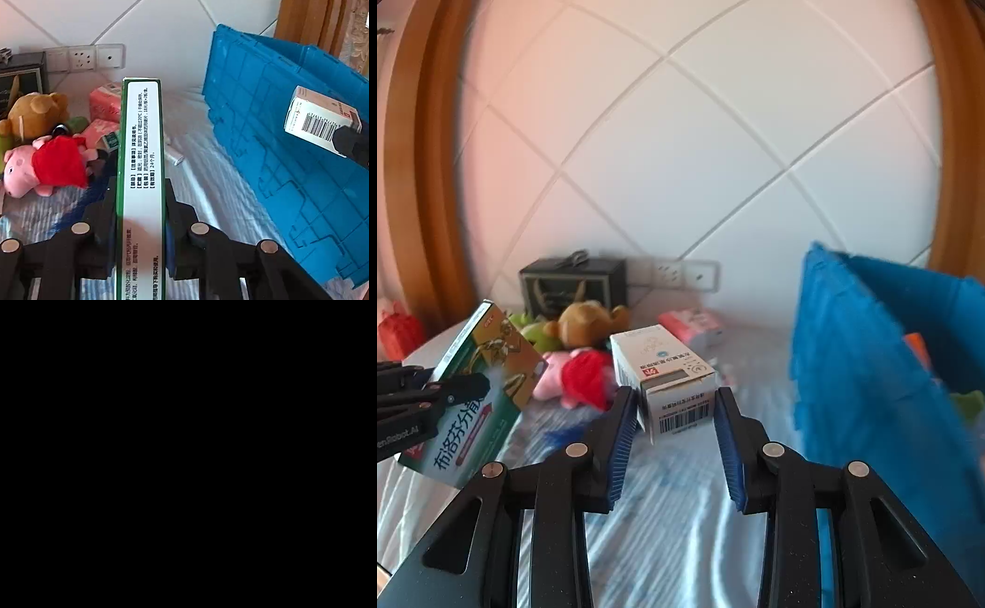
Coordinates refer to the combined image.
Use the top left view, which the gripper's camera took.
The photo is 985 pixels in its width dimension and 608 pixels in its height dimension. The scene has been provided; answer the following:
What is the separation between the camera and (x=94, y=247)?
0.071 meters

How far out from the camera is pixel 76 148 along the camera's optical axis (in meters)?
0.368

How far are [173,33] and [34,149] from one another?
539 millimetres

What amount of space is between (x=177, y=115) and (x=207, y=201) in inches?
12.26

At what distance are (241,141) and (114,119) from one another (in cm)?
30.3

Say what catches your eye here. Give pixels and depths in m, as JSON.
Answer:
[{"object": "brown bear plush", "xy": [35, 114], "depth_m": 0.362}, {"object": "flat green-and-white medicine box", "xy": [140, 173], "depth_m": 0.093}, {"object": "blue crate", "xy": [306, 146], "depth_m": 0.310}]

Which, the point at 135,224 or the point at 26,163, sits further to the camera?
the point at 26,163

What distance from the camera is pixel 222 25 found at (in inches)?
18.17

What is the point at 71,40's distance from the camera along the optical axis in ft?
1.758

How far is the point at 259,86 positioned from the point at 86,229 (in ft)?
1.244

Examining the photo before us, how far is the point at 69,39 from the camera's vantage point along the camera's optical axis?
20.88 inches

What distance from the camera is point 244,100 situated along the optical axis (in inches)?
16.86

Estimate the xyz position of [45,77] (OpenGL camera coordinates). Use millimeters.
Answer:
(-345, 179, -483)

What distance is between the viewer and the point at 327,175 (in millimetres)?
277

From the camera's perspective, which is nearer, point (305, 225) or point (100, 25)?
point (305, 225)

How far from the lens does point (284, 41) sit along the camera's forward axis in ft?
1.883

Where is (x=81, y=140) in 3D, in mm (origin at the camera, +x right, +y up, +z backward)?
(-197, 17, -413)

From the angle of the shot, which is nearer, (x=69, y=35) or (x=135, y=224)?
(x=135, y=224)
